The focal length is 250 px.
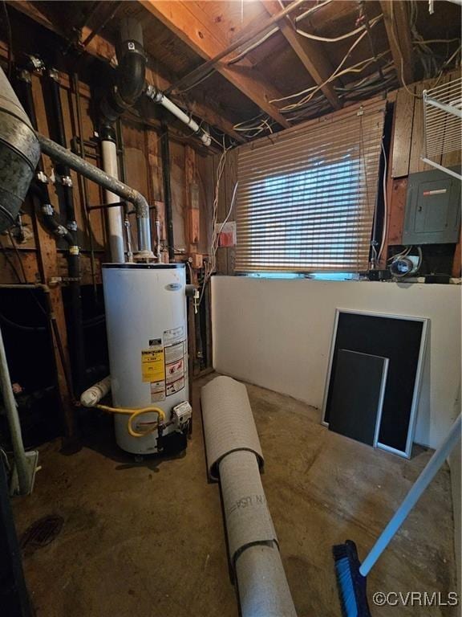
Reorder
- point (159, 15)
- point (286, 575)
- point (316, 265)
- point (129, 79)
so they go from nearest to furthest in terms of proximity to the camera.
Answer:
point (286, 575)
point (159, 15)
point (129, 79)
point (316, 265)

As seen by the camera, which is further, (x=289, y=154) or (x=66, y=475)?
(x=289, y=154)

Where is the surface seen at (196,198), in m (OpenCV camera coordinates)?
(-0.36, -1.12, 2.52)

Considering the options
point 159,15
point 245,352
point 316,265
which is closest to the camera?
point 159,15

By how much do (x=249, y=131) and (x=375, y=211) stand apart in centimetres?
141

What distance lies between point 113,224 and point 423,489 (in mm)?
2125

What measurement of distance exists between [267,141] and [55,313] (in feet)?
7.36

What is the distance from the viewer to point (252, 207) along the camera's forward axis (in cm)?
240

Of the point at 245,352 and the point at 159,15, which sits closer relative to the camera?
the point at 159,15

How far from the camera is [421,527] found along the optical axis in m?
1.16

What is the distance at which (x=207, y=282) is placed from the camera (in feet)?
8.93

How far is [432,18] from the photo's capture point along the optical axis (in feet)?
4.49

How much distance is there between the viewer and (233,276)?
254cm

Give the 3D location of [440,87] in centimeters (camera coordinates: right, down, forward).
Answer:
(91, -96, 107)

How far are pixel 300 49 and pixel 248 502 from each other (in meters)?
2.37

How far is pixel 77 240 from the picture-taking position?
1761 mm

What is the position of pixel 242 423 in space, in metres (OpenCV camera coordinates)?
(0.07, 0.73, 1.56)

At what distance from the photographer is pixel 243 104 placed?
7.13 ft

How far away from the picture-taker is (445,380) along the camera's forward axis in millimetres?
1562

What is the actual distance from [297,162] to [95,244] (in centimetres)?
177

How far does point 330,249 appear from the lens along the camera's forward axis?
1993 mm

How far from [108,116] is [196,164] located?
103 cm
